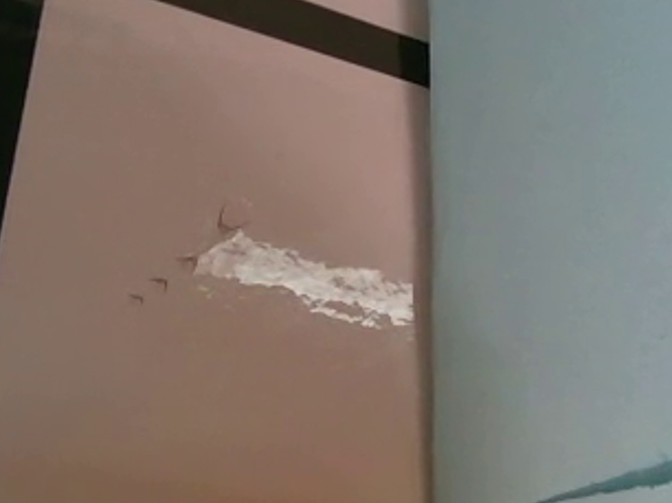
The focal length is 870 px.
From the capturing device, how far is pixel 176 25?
78mm

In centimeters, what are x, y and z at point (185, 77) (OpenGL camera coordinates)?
(-1.3, 1.5, -7.8)

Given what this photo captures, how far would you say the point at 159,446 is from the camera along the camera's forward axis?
80 mm

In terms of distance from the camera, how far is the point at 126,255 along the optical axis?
0.078 meters

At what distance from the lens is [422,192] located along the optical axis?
0.086 metres

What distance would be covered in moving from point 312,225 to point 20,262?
0.025 meters

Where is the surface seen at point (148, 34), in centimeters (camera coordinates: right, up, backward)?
(-1.6, 1.8, -7.7)

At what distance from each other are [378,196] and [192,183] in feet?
0.058

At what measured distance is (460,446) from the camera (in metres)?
0.088

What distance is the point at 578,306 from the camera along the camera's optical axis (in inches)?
3.56

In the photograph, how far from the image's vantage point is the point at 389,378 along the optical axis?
0.086m

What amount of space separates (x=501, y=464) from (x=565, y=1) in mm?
48

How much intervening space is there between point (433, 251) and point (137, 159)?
0.095 ft

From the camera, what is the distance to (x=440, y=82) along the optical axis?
8.5 cm

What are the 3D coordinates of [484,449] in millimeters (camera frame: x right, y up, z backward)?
(16, -21, -89)

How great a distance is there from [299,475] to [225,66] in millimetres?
39

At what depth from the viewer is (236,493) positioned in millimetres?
82

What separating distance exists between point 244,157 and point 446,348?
0.027m
